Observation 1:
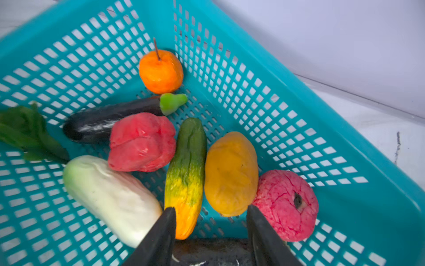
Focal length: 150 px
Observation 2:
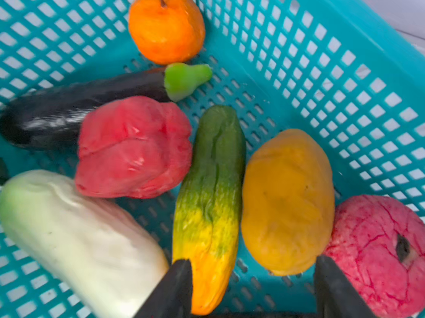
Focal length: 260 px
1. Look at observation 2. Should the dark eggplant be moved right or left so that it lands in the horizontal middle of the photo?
right
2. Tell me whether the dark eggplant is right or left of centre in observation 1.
left
